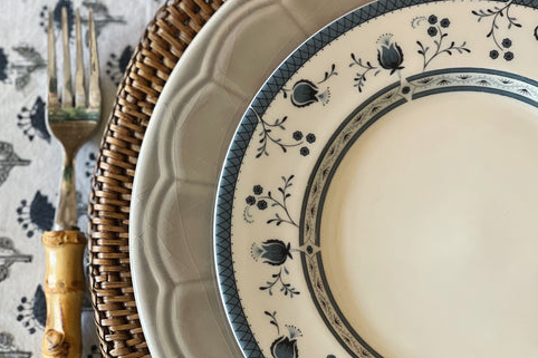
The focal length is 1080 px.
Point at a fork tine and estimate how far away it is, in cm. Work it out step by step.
Location: (94, 67)
Edges: (90, 10), (95, 108)
Apparent size = √((95 − 90)² + (108 − 10)²) = 98 px
Actual size ≈ 4.6 cm
Depth = focal length × actual size / apparent size = 1080 × 4.6 / 98 = 50.7 cm
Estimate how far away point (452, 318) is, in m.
0.46
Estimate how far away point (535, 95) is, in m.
0.46
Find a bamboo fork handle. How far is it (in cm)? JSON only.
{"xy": [61, 344], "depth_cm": 48.6}
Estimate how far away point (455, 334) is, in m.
0.46
